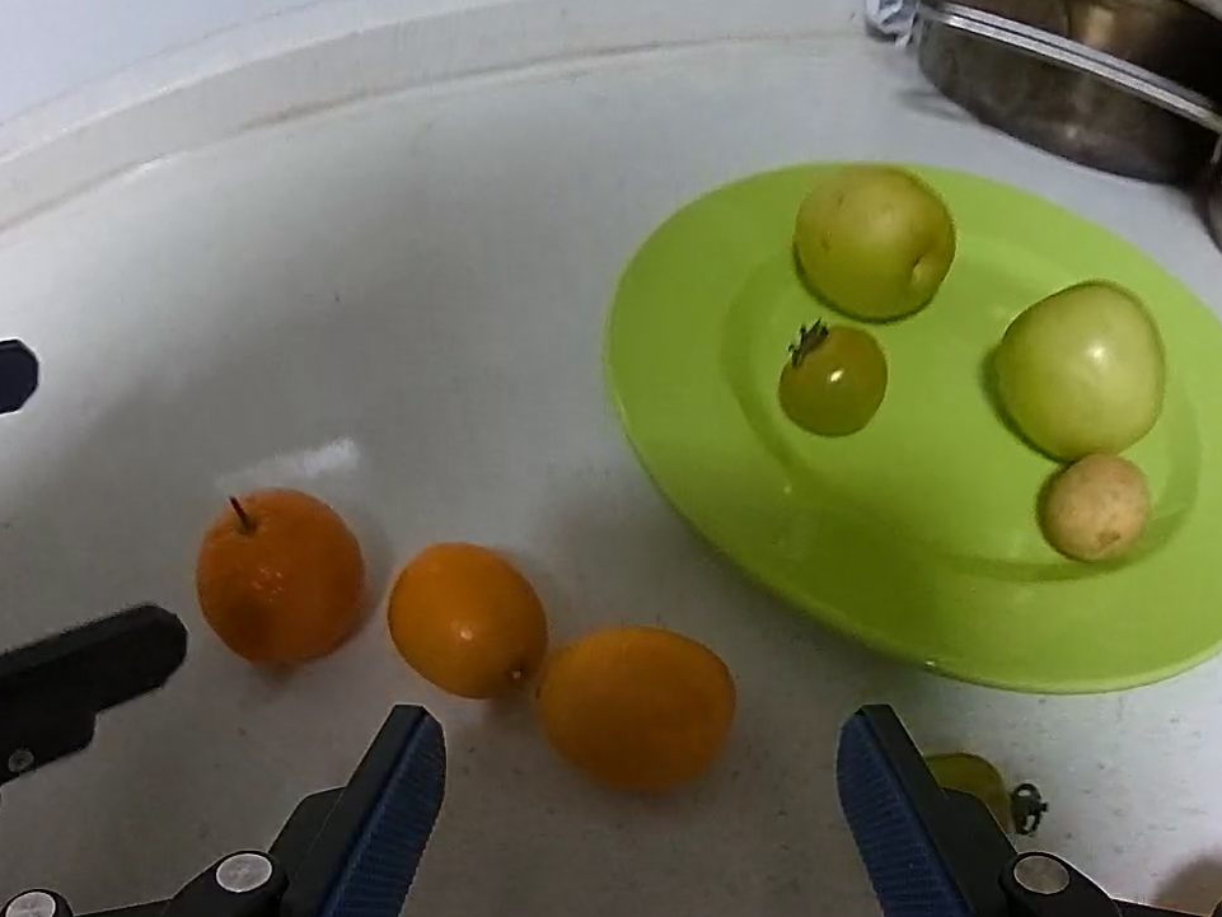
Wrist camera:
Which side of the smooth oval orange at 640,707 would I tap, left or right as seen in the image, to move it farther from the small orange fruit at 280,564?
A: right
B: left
B: left

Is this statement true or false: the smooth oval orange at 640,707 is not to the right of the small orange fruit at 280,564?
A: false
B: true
A: false

